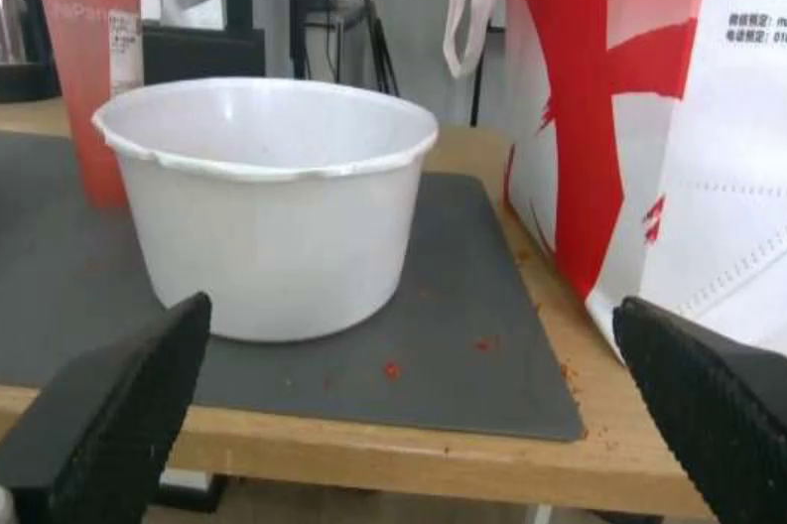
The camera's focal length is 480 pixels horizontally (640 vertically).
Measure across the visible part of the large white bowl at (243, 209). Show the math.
Actual span ≈ 17.7 cm
Edge pixels: (131, 209), (414, 209)
Apparent span = 414 - 131 = 283 px
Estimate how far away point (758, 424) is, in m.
0.077
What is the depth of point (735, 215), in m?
0.288
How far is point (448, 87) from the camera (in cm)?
321.9
